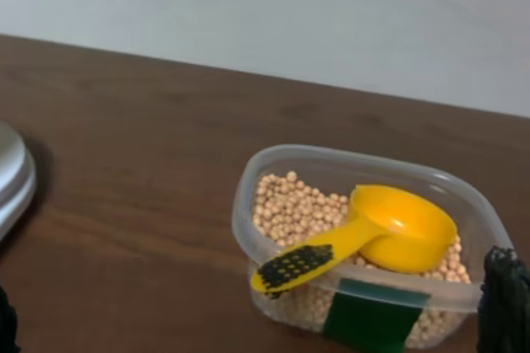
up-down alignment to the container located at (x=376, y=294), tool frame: Down by 0.09 metres
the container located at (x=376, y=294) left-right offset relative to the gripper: Right by 0.07 metres
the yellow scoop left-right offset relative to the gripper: Right by 0.10 metres
